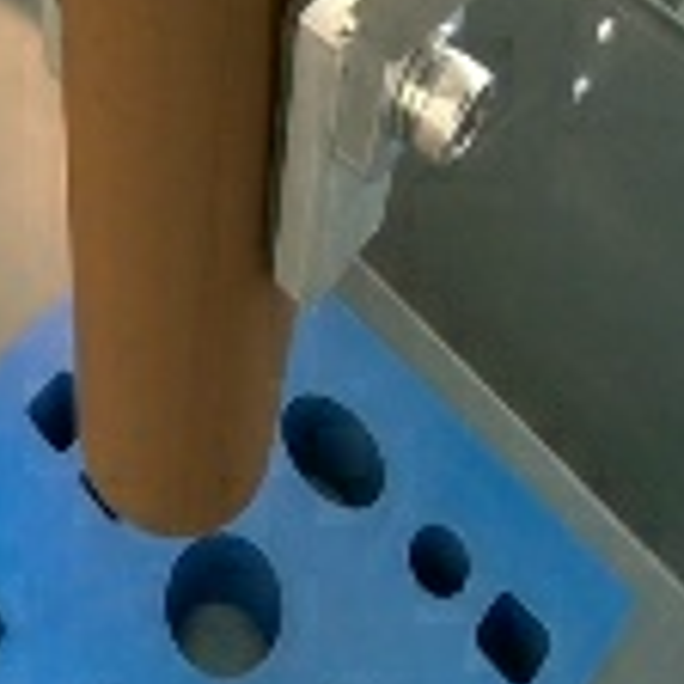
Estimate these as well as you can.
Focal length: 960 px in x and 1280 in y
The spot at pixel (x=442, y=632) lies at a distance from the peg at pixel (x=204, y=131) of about 10 in.
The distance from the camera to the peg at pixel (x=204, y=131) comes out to 5 in.
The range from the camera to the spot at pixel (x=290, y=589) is 14 in.
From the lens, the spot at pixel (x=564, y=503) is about 18 in away.
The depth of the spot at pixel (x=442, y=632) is 14 in.
